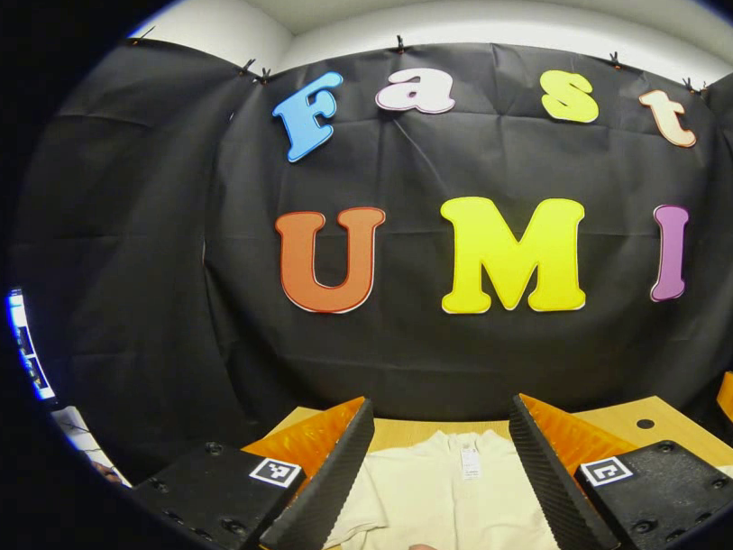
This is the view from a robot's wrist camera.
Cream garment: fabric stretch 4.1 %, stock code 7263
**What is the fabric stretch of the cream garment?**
4.1 %

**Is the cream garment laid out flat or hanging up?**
Laid out flat

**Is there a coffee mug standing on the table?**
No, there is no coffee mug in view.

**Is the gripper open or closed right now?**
The gripper is open, with a wide gap between its two jaws.

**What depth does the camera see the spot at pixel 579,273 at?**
About 51.3 cm

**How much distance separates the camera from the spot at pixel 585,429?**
About 7.3 cm

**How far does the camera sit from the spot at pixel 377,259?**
About 68.3 cm

